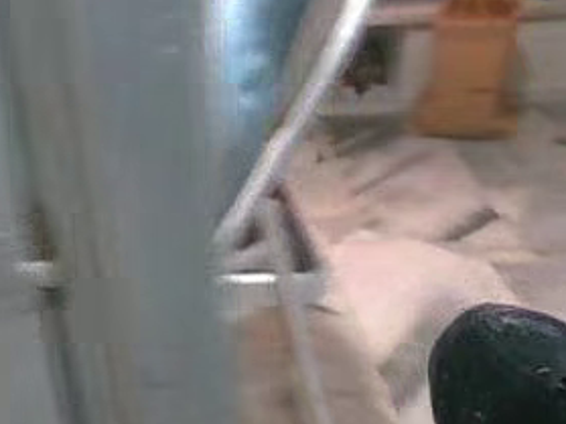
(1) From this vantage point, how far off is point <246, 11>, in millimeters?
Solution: 945 mm
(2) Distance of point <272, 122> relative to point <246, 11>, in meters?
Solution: 0.129 m
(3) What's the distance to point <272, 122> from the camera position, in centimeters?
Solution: 92.7 cm
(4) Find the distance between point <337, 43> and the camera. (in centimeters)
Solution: 84.8 cm
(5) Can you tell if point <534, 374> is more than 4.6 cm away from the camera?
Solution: yes
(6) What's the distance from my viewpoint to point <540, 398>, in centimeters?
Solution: 8.4 cm
